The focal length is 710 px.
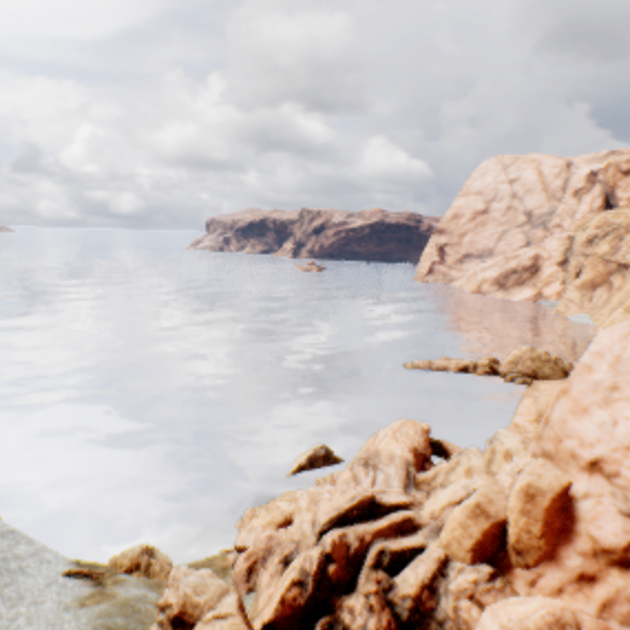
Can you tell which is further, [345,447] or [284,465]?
[345,447]

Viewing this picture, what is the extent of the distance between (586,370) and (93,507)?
21.6 metres

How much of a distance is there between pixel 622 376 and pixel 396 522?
6.86 metres

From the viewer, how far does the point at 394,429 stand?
2447cm

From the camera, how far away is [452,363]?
63.5m

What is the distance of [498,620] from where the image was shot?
13.1 m

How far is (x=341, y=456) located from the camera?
3984 centimetres

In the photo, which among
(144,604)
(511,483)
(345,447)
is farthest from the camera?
(345,447)

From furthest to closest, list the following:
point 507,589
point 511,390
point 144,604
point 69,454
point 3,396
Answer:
point 511,390 > point 3,396 > point 69,454 > point 144,604 > point 507,589

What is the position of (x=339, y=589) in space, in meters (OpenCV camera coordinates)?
(0.42, 6.84, 19.32)

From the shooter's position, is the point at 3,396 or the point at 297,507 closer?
the point at 297,507

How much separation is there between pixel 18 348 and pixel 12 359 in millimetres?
4973

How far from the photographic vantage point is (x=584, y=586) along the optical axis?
58.0ft

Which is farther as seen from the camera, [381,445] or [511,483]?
[381,445]

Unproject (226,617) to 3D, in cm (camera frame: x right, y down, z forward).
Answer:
(-227, 712, 1781)

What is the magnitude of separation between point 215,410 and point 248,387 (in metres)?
6.63

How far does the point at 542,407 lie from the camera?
2191 centimetres

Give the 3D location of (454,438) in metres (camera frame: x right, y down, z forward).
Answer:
(7.76, 6.98, 44.50)

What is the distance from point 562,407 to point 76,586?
16082mm

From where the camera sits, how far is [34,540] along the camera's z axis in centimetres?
2740

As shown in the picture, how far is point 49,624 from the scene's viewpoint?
2045 cm

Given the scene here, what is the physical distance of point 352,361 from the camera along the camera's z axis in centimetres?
6544

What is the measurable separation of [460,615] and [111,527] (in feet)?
53.0
